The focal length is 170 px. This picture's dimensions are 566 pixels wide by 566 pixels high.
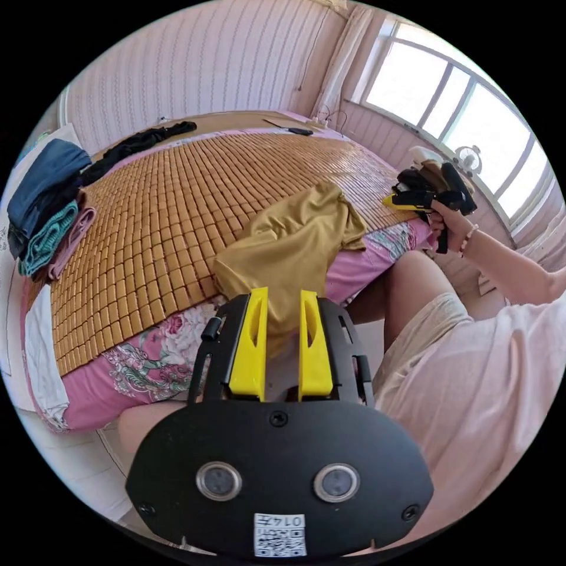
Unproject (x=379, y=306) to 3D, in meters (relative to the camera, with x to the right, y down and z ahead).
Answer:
(0.311, 0.061, 0.490)

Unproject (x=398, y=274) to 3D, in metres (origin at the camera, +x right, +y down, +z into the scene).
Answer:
(0.314, -0.038, 0.395)

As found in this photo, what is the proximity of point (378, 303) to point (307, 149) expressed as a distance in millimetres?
777

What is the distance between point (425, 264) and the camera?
0.349 m

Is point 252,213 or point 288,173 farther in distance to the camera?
point 288,173

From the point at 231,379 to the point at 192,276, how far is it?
25.0cm

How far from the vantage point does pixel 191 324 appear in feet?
0.765

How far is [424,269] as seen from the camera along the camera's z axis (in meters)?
0.337

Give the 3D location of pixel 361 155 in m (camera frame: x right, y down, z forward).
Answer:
(0.506, -0.877, 0.814)

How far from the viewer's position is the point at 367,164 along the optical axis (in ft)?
2.391

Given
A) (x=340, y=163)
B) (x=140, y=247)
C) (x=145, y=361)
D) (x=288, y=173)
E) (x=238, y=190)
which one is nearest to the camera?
(x=145, y=361)

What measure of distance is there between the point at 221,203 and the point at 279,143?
1.912ft

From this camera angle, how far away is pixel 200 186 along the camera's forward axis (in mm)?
377

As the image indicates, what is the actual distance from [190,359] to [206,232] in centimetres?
24.6

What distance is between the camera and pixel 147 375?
0.609 feet

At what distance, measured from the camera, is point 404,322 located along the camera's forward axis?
0.293 metres

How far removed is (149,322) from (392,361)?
431 millimetres

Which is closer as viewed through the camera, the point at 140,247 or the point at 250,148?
the point at 140,247

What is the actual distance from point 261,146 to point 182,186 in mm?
437

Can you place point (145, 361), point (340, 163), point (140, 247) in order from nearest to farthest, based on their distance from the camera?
point (145, 361) → point (140, 247) → point (340, 163)

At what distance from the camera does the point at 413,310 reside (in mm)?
283

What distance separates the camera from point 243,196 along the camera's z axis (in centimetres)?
38.2

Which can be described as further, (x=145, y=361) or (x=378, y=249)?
(x=378, y=249)
